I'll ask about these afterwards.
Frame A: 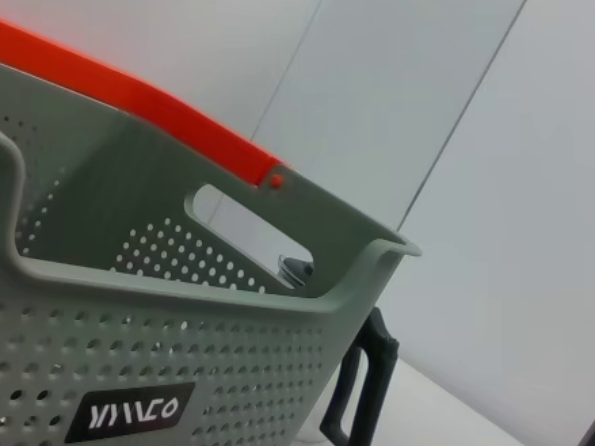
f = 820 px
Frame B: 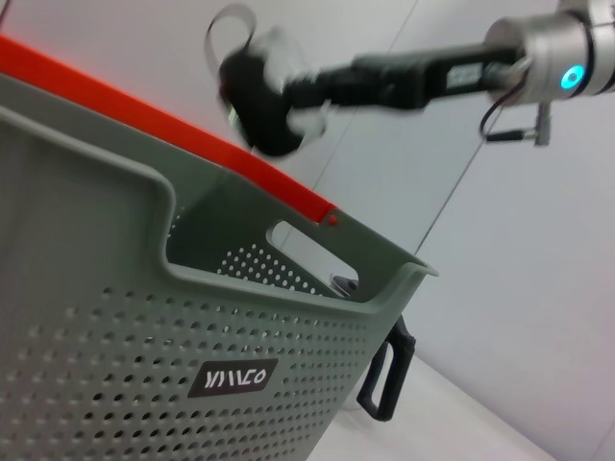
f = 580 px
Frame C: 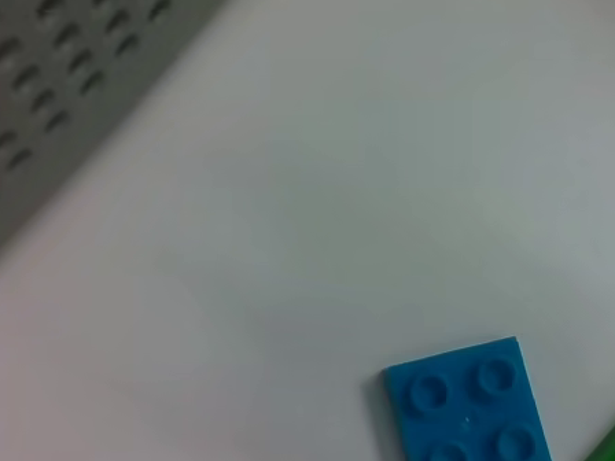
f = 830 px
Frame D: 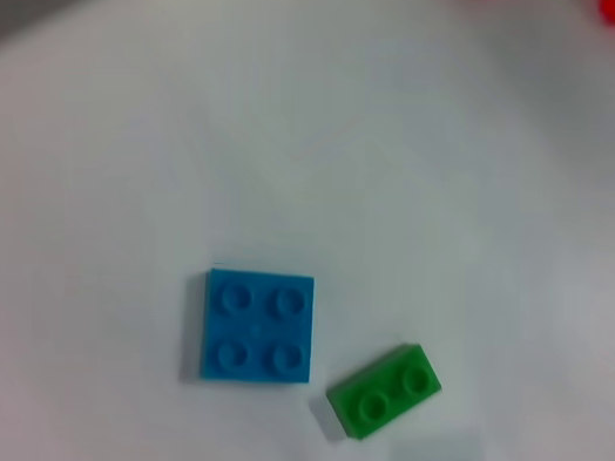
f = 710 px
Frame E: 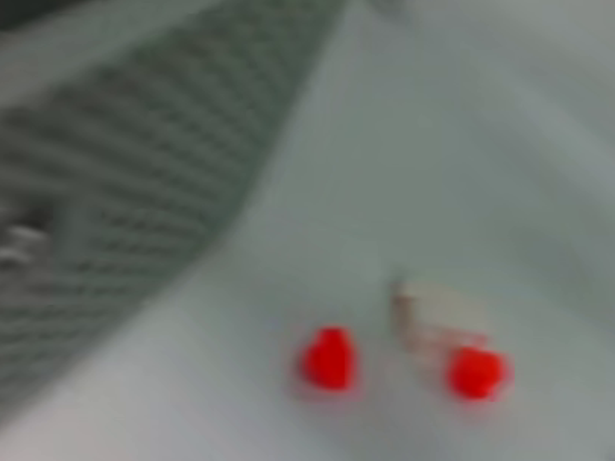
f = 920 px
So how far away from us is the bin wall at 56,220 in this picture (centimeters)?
Roughly 19.0 cm

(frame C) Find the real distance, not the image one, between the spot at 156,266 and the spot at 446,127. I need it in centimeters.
Roughly 7.9 cm

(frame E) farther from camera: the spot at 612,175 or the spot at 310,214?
The spot at 612,175

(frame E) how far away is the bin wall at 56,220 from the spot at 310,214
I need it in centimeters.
Roughly 17.4 cm

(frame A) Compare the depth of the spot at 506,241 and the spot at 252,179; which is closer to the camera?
The spot at 252,179

